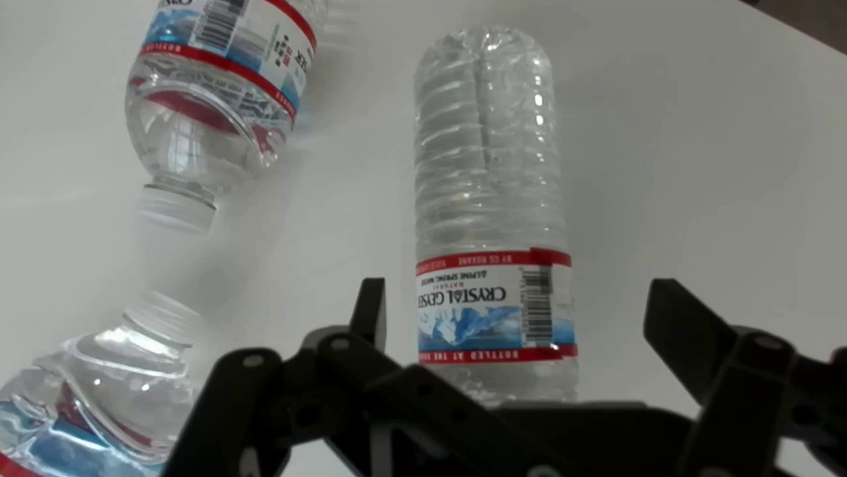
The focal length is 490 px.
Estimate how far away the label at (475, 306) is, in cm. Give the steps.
Real span ≈ 6.0 cm
Endpoints: (418, 310), (571, 302)
Span in pixels = √((571 - 418)² + (310 - 302)²) = 153 px
Depth = focal length × real span / span in pixels = 490 × 6.0 / 153 = 19.2 cm
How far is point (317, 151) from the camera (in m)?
0.247
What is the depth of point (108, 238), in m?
0.229
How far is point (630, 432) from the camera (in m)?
0.089
